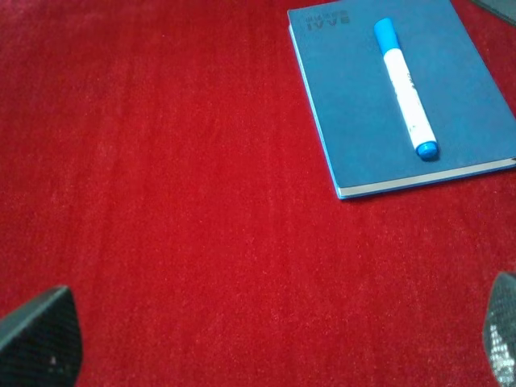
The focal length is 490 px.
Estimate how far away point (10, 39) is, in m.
0.501
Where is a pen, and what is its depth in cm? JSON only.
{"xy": [423, 140], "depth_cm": 37.5}
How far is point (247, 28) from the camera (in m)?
0.488
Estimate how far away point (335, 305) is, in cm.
34.6
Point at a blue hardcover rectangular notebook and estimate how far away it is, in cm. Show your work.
Location: (372, 157)
Edge pixels: (311, 105), (488, 73)
Span in the image = sqrt((488 - 311)^2 + (105 - 73)^2) = 180 px
True span: about 15.4 cm
Depth = focal length * true span / span in the image = 490 * 15.4 / 180 = 41.9 cm
